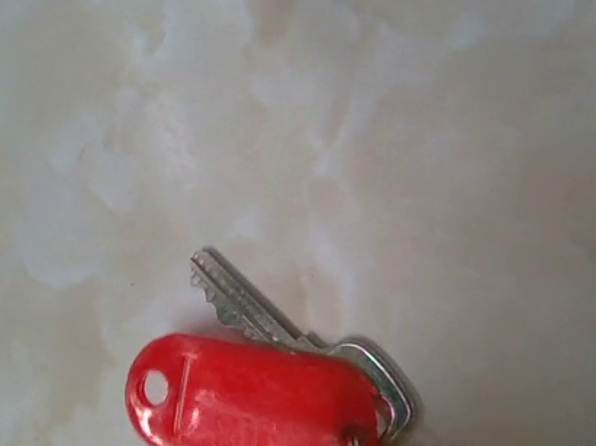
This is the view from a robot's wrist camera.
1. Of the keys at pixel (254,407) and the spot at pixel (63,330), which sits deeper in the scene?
the spot at pixel (63,330)
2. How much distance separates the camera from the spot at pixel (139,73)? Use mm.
128 millimeters
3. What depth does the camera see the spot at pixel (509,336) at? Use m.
0.085 meters
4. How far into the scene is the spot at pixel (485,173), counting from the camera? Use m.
0.091 meters
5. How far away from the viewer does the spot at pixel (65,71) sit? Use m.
0.139 meters
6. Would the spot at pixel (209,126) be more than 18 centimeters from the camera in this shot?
no
